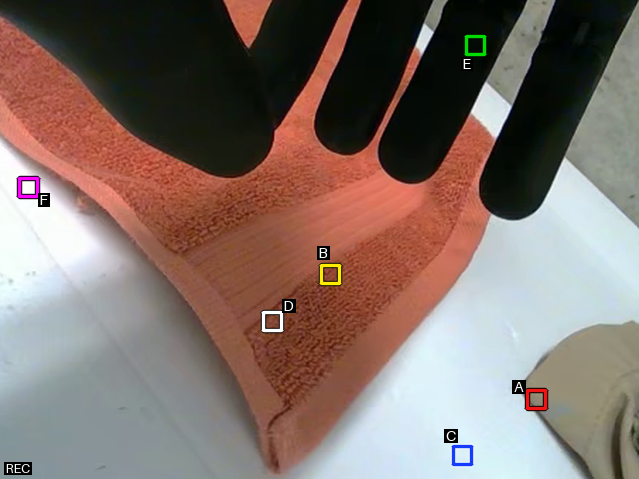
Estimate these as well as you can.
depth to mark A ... 9.7 inches
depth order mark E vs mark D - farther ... mark D
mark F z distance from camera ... 6.9 inches
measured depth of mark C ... 8.2 inches
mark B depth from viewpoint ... 8.8 inches
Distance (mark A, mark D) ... 5.1 inches
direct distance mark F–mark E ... 5.5 inches
